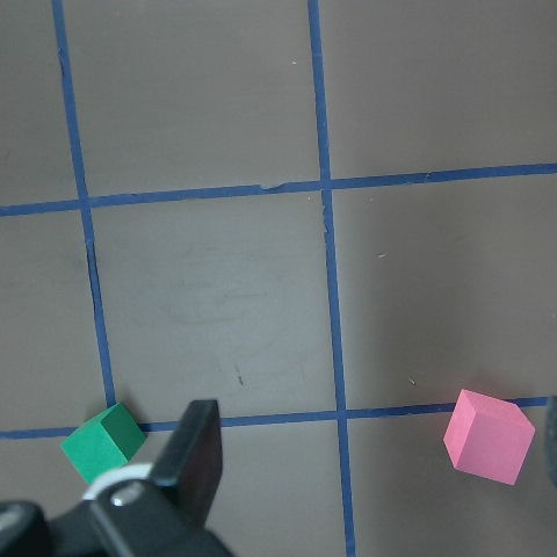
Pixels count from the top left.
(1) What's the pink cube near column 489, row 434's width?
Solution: approximately 7.9 centimeters
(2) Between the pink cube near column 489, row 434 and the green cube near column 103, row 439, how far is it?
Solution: approximately 36.3 centimeters
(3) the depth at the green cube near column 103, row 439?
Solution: approximately 51.8 centimeters
